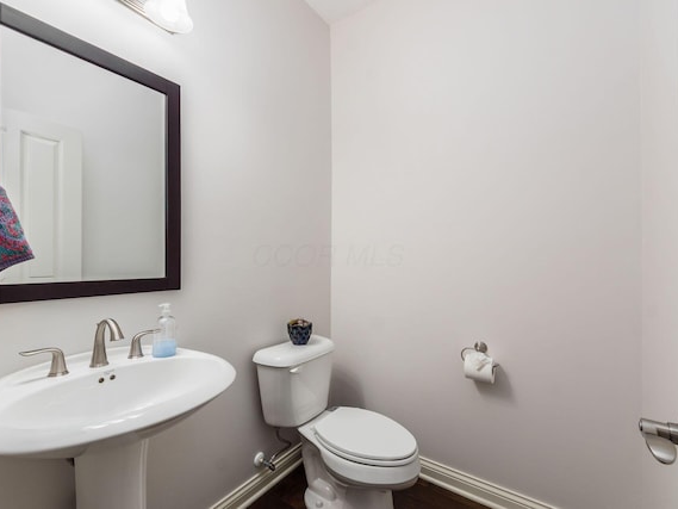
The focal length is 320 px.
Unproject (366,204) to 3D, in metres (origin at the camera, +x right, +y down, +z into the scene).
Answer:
(0.15, -0.28, 1.83)

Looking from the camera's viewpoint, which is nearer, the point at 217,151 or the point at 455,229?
the point at 217,151

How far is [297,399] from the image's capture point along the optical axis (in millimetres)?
1397

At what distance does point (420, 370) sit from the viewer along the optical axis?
65.3 inches

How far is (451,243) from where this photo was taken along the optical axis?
1573 millimetres

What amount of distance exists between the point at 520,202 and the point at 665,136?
56 centimetres

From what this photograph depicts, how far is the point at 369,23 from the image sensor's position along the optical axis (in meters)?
1.82

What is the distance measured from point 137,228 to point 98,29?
62 cm

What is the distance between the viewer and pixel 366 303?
1827 millimetres

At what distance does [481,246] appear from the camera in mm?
1498

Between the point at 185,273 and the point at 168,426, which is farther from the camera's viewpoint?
the point at 185,273

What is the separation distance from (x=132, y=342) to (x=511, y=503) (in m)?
1.67

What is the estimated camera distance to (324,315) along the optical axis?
191cm

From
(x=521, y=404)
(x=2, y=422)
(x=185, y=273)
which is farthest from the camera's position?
(x=521, y=404)

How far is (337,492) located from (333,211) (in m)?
1.39

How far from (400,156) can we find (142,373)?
1476 mm

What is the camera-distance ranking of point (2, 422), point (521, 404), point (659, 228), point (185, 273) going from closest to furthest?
point (2, 422), point (659, 228), point (185, 273), point (521, 404)

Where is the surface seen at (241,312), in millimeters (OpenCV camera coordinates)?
(-434, 258, 1407)

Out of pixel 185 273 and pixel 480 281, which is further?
pixel 480 281

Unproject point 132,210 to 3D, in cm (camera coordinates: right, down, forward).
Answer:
(-71, -15, 108)

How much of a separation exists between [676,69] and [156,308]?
1553mm

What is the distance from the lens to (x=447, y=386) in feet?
5.17

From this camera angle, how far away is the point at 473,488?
4.96 ft
